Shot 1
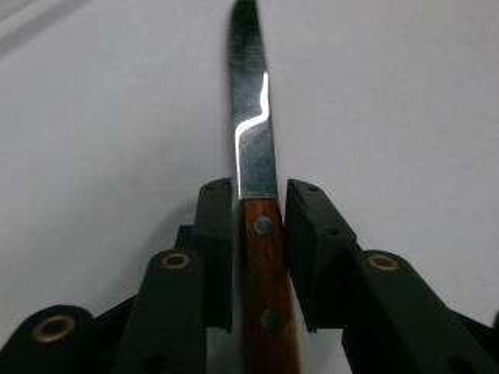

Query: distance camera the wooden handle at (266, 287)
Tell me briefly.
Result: Approximately 0.088 m.
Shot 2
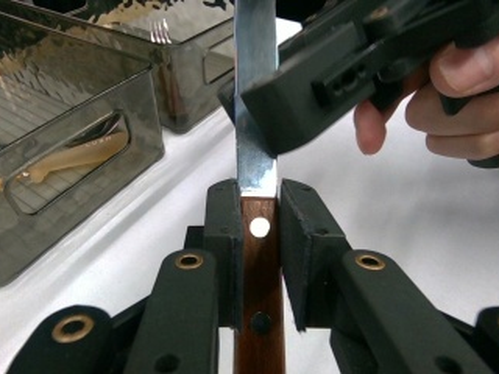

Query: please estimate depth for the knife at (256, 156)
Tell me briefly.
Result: Estimated at 0.100 m.
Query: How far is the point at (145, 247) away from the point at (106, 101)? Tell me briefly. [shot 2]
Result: Looks like 0.092 m.
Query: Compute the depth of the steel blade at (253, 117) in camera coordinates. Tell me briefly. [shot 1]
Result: About 0.125 m from the camera.
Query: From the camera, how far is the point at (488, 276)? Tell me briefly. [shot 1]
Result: I'd estimate 0.114 m.
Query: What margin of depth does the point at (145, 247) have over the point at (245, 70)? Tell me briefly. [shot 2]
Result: I'd say 0.111 m.
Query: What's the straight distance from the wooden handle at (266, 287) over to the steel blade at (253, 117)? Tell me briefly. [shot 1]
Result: About 0.063 m.
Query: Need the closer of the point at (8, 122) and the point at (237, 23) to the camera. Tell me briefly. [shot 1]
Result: It's the point at (8, 122).
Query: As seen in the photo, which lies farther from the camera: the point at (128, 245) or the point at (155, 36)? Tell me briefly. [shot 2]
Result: The point at (155, 36) is further.
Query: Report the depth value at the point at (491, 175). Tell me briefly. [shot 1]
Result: Close to 0.129 m.
